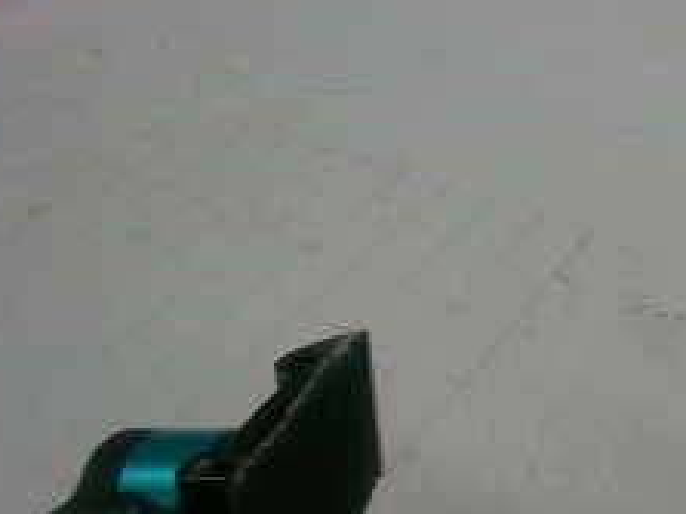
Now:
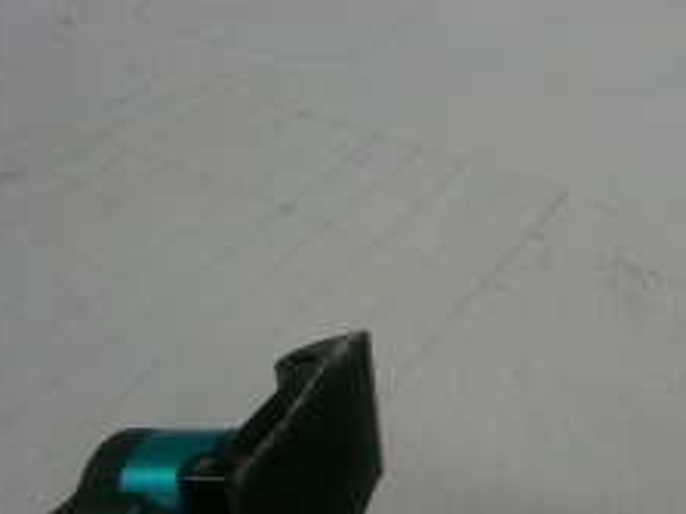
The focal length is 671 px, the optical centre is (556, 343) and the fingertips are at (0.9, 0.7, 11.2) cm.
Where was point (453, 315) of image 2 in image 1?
[482, 359]
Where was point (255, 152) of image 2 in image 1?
[281, 188]
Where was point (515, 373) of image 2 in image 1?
[544, 421]
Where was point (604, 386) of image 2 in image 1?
[634, 435]
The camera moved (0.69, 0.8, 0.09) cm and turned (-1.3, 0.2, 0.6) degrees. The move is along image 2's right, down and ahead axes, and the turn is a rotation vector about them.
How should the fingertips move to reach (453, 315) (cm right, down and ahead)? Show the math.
Same point in image 1: (482, 359)
Lens distortion: small
Corrected for the turn = (482, 359) rotated by (1.3, -0.2, -0.6) degrees = (480, 345)
Disparity in y = 345 − 315 = 30 px
Pixels from centre = 345 − 343 = 2 px
Depth = (focal length × move down − pixels from centre × move ahead) / disparity = (671 × 0.8 − 2 × 0.09) / 30 = (536.8 − 0.18) / 30 = 536.62 / 30 = 17.9 cm
Right of the camera = (x − centre x) × depth / focal length = (453 − 556) × 17.9 / 671 = -2.7 cm
Down from the camera = (y − centre y) × depth / focal length = (315 − 343) × 17.9 / 671 = -0.7 cm
From the fingertips = (right, down, depth) − fingertips = (-2.7, -0.7, 17.9) − (0.9, 0.7, 11.2) = (-3.6, -1.4, 6.7) cm
Between the fingers? no
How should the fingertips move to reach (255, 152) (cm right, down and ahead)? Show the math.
Same point in image 1: (281, 188)
Lens distortion: small
Corrected for the turn = (281, 188) rotated by (1.3, -0.2, -0.6) degrees = (275, 175)
Disparity in y = 175 − 152 = 23 px
Pixels from centre = 175 − 343 = -168 px
Depth = (focal length × move down − pixels from centre × move ahead) / disparity = (671 × 0.8 − (-168) × 0.09) / 23 = (536.8 − (-15.12)) / 23 = 551.92 / 23 = 24.0 cm
Right of the camera = (x − centre x) × depth / focal length = (255 − 556) × 24.0 / 671 = -10.8 cm
Down from the camera = (y − centre y) × depth / focal length = (152 − 343) × 24.0 / 671 = -6.8 cm
From the fingertips = (right, down, depth) − fingertips = (-10.8, -6.8, 24.0) − (0.9, 0.7, 11.2) = (-11.7, -7.5, 12.8) cm
Between the fingers? no
